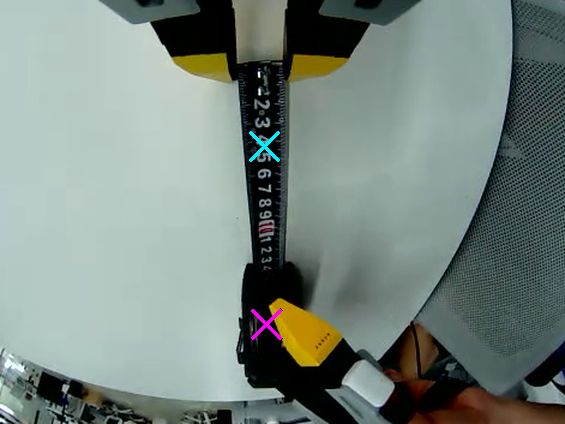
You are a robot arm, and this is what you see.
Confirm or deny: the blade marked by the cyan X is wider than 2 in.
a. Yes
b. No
b. No
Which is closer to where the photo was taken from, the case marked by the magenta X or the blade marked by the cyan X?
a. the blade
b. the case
a. the blade
